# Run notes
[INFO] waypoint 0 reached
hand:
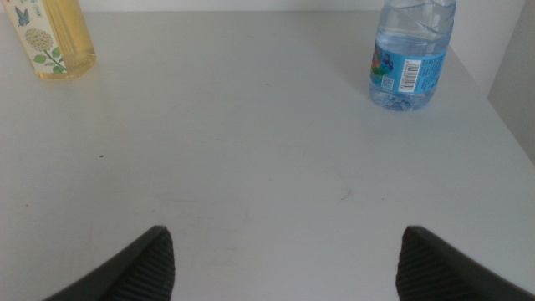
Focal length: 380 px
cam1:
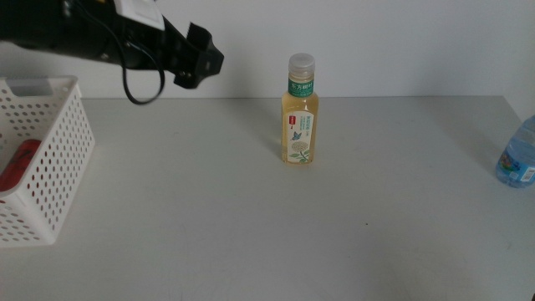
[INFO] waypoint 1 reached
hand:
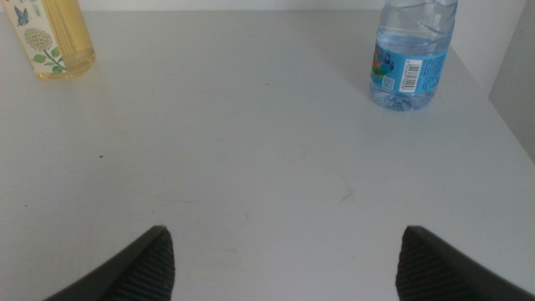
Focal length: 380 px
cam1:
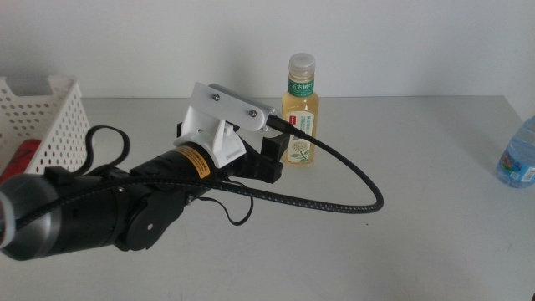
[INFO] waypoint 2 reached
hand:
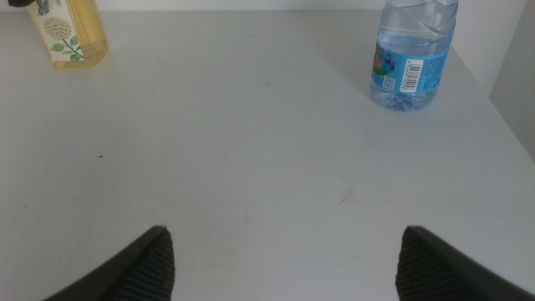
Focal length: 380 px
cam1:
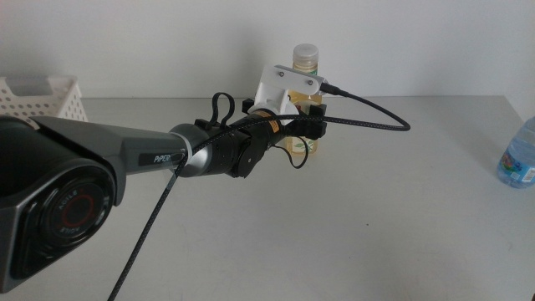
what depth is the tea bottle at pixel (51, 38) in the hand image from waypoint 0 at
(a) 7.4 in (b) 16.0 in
(b)
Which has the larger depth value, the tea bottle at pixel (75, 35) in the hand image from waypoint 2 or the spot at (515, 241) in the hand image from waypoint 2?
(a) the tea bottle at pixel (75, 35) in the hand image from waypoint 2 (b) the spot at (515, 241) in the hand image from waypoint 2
(a)
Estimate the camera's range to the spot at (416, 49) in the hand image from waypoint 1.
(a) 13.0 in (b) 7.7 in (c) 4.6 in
(a)
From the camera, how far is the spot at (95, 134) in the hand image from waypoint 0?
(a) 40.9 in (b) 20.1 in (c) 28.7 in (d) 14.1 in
(d)
